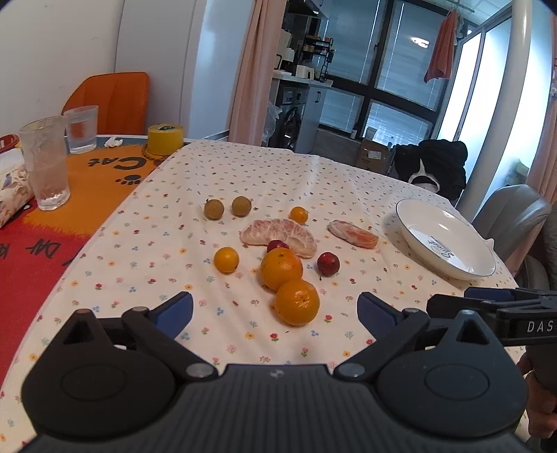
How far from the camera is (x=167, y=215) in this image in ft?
1.01

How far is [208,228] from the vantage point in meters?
0.31

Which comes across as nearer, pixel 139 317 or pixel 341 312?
pixel 139 317

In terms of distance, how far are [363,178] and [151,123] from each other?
890mm

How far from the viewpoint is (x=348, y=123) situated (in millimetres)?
2679

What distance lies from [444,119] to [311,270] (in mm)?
2619

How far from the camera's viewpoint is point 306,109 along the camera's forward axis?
6.978ft

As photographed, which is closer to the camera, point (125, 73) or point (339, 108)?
point (125, 73)

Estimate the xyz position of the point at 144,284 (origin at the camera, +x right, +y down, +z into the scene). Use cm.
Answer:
(-12.3, 4.8, 21.8)

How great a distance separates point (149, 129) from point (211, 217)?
29.4cm

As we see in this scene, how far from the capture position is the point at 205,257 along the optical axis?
0.838 ft

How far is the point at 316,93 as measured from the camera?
219.8 centimetres

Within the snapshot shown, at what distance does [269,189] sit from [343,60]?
2762mm

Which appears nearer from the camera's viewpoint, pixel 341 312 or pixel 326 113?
pixel 341 312

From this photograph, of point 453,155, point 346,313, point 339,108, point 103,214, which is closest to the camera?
point 346,313

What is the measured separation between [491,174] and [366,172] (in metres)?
1.01

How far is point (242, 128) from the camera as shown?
1.24m

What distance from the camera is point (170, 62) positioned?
2.616ft

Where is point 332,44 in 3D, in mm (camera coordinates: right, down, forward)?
(636, -2112, 2298)

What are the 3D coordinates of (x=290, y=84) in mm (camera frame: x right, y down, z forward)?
(105, -1044, 1609)

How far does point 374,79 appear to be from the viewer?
7.501ft

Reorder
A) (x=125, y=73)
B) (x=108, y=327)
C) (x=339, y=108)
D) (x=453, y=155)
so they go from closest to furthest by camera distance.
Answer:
(x=108, y=327), (x=125, y=73), (x=453, y=155), (x=339, y=108)

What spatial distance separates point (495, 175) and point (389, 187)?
1023mm
